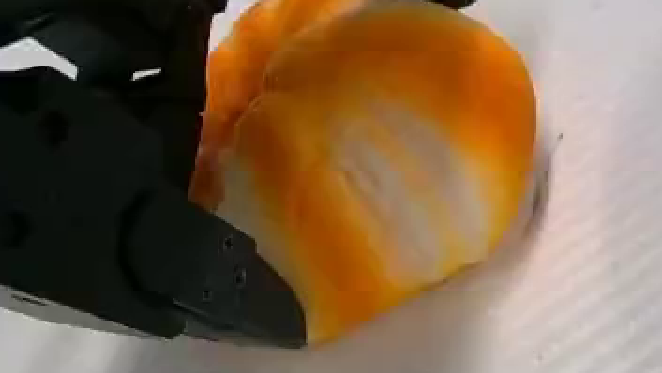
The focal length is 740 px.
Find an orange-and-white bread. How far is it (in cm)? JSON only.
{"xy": [368, 139], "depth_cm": 13.8}
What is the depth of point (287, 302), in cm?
13.6
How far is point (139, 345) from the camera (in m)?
0.175
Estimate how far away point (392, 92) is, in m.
0.140
